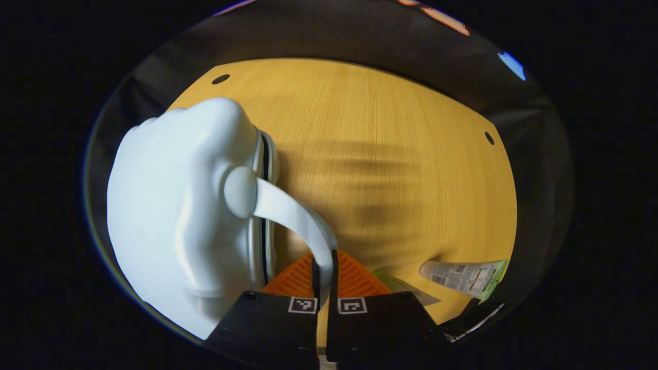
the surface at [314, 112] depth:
25.1 cm
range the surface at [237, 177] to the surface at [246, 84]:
34.2 cm
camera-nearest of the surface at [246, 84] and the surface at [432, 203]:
the surface at [432, 203]
